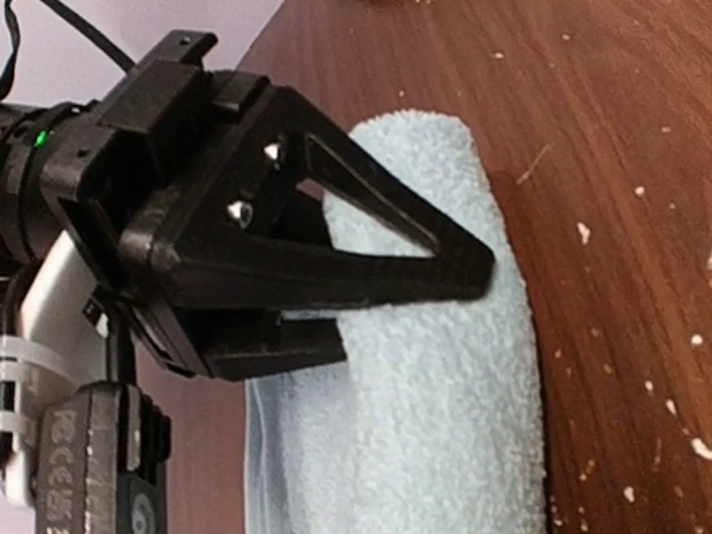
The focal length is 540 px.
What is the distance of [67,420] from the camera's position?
0.108m

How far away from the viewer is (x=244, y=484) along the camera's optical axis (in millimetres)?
253

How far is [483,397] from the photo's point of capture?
0.400 ft

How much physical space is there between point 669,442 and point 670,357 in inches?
0.81

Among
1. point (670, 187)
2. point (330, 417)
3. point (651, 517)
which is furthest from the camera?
point (330, 417)

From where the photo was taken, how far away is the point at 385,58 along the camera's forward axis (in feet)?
0.882

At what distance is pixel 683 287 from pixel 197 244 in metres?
0.115

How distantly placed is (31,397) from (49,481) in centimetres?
2.1

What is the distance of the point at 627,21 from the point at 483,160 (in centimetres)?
7.0

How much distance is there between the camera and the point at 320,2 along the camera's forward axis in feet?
1.236

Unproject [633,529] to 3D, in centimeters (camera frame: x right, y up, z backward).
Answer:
(6.5, -6.1, -10.5)

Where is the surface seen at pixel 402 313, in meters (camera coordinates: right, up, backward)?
(0.011, -0.011, -0.131)

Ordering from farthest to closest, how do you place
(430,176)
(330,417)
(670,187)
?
(330,417) → (430,176) → (670,187)

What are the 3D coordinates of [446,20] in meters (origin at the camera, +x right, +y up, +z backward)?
(0.040, 0.115, -0.234)

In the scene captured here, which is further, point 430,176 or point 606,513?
point 430,176

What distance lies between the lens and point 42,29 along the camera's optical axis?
0.495 meters

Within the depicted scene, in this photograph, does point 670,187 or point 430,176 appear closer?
point 670,187

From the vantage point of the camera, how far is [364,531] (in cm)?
11.1

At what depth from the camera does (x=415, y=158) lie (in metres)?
0.152

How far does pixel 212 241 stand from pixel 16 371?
0.056 m

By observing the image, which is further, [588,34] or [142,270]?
[588,34]

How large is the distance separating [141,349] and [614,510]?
0.449 m

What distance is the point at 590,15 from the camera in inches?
6.44
